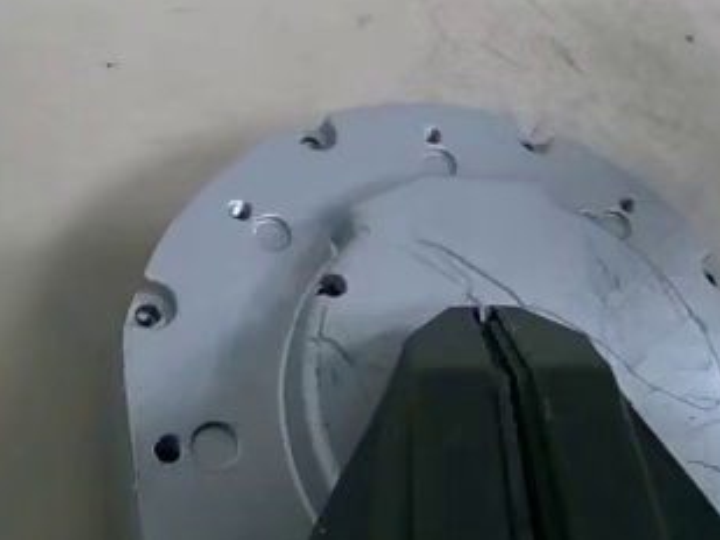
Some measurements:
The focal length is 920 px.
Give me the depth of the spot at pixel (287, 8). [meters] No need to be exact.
roughly 0.17 m

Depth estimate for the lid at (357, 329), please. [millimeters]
roughly 104 mm

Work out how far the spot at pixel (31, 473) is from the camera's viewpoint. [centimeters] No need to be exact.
roughly 12 cm

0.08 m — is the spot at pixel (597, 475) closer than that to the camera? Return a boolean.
true

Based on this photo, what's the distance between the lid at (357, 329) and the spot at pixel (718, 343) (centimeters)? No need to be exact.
roughly 5 cm

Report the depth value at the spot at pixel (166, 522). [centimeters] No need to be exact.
roughly 9 cm

